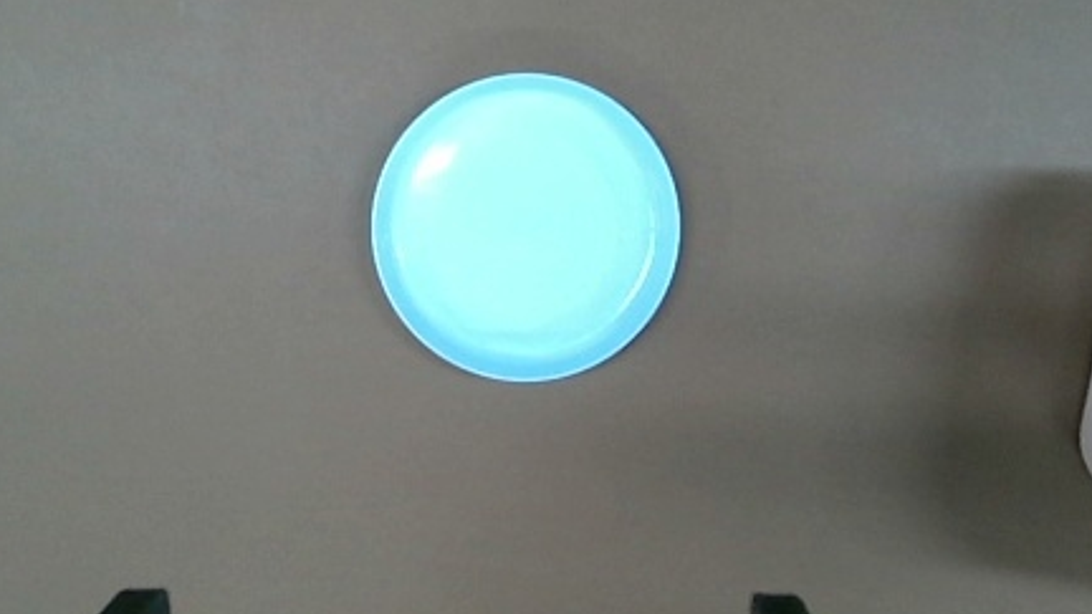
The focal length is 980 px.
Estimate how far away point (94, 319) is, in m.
0.61
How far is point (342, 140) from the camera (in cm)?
60.5
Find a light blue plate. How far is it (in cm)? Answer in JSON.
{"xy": [527, 216], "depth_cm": 60.3}
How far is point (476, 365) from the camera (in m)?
0.60
